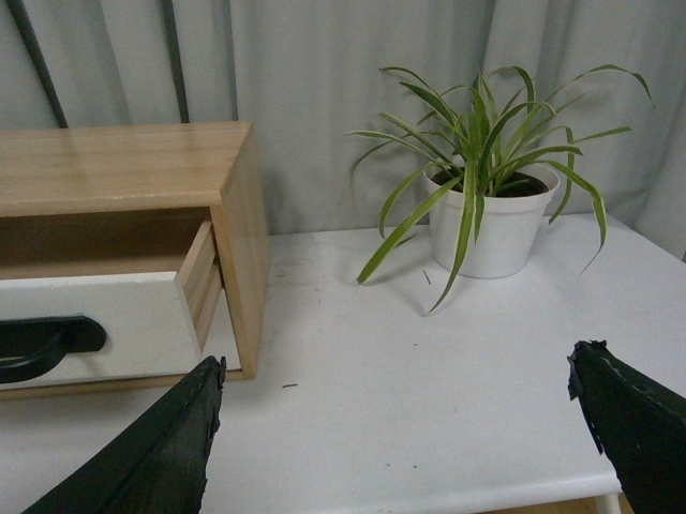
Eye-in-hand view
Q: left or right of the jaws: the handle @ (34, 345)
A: Left
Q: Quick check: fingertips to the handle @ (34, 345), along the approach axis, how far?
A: 12.0 cm
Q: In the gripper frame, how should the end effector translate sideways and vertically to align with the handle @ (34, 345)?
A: Left 19.5 cm, then down 10.2 cm
